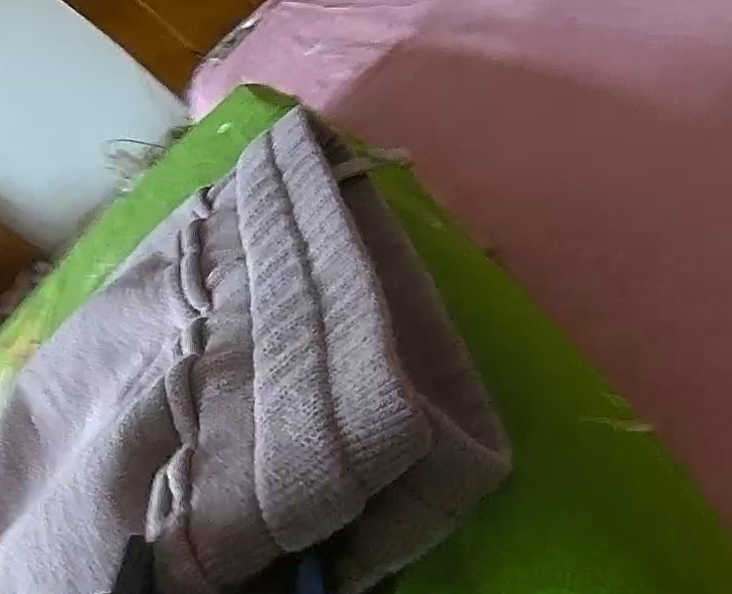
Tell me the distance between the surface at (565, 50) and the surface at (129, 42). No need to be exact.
50 inches
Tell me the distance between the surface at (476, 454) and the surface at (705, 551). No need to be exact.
2 inches
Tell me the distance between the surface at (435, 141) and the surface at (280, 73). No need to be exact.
18 inches
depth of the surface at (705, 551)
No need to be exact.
4 inches
